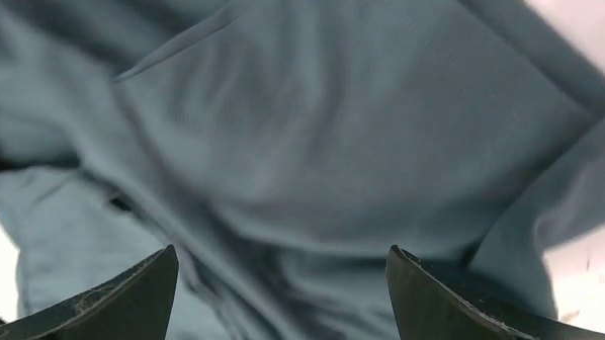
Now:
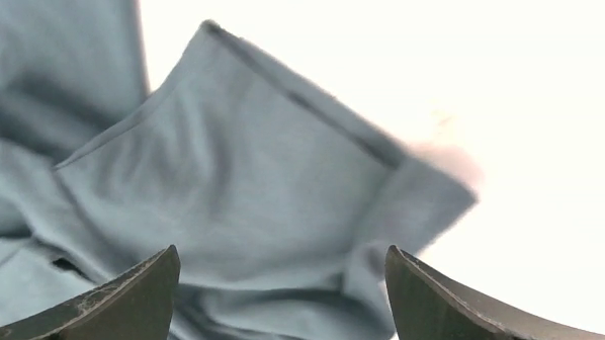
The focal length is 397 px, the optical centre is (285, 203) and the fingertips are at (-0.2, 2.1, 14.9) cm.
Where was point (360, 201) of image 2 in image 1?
[522, 153]
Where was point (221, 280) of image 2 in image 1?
[307, 239]
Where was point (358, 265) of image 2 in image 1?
[500, 237]
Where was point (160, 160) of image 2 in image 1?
[252, 77]
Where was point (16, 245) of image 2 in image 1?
[63, 177]
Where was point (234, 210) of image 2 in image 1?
[340, 153]
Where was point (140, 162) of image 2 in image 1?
[226, 78]
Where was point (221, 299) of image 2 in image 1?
[303, 260]
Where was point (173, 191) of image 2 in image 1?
[267, 121]
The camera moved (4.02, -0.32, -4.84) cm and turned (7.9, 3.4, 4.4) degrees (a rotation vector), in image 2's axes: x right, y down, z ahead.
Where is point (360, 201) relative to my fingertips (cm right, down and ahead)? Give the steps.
In image 1: (522, 153)
Lens distortion: small
Without the rotation = (522, 153) rotated by (-7.9, -3.4, -4.4) degrees = (487, 192)
Parallax in x = 487 - 360 = 127 px
Pixels from centre = 487 - 285 = 202 px
Depth = (focal length * move right - pixels from centre * move ahead) / parallax = (397 * 4.02 - 202 * (-4.84)) / 127 = (1595.94 - (-977.68)) / 127 = 2573.62 / 127 = 20.3 cm
Right of the camera = (x - centre x) * depth / focal length = (360 - 285) * 20.3 / 397 = 3.8 cm
Down from the camera = (y - centre y) * depth / focal length = (201 - 203) * 20.3 / 397 = -0.1 cm
Offset = (right, down, depth) - fingertips = (3.8, -0.1, 20.3) - (-0.2, 2.1, 14.9) = (4.0, -2.2, 5.4) cm
Between the fingers? no
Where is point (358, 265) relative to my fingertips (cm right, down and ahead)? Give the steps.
In image 1: (500, 237)
Lens distortion: small
Without the rotation = (500, 237) rotated by (-7.9, -3.4, -4.4) degrees = (478, 276)
Parallax in x = 478 - 358 = 120 px
Pixels from centre = 478 - 285 = 193 px
Depth = (focal length * move right - pixels from centre * move ahead) / parallax = (397 * 4.02 - 193 * (-4.84)) / 120 = (1595.94 - (-934.12)) / 120 = 2530.06 / 120 = 21.1 cm
Right of the camera = (x - centre x) * depth / focal length = (358 - 285) * 21.1 / 397 = 3.9 cm
Down from the camera = (y - centre y) * depth / focal length = (265 - 203) * 21.1 / 397 = 3.3 cm
Offset = (right, down, depth) - fingertips = (3.9, 3.3, 21.1) - (-0.2, 2.1, 14.9) = (4.1, 1.2, 6.2) cm
Between the fingers? no
